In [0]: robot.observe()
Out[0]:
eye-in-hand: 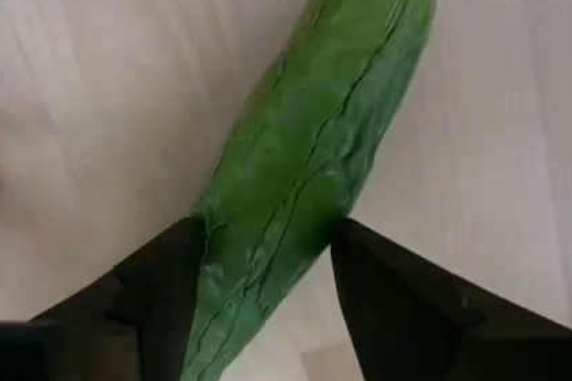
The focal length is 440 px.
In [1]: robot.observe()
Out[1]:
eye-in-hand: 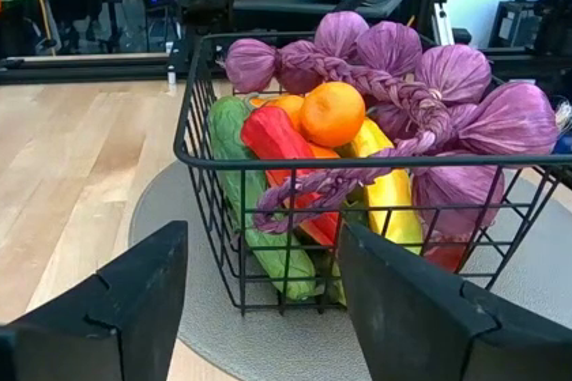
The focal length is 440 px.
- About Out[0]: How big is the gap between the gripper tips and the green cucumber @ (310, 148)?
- 3.0 cm.
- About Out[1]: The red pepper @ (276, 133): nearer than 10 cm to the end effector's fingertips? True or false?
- false
